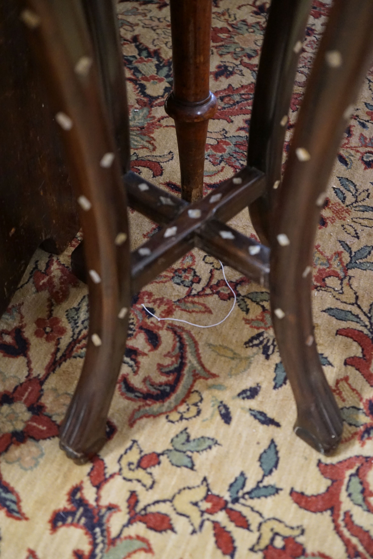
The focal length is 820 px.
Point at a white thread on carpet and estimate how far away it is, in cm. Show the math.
Pixel: (198, 325)
Endpoints: (158, 320), (236, 298)
Size in the image = sqrt((236 - 158)**2 + (320 - 298)**2) = 81 px
Physical size ~ 10.2 cm
Depth = focal length * physical size / size in the image = 820 * 10.2 / 81 = 103.3 cm
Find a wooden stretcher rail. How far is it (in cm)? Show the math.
Pixel: (197, 227)
Endpoints: (132, 252), (268, 248)
Size in the image = sqrt((268 - 132)**2 + (252 - 248)**2) = 136 px
Physical size ~ 14.8 cm
Depth = focal length * physical size / size in the image = 820 * 14.8 / 136 = 89.2 cm
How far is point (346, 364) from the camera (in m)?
0.993
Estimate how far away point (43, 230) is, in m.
1.070
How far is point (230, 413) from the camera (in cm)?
94.5
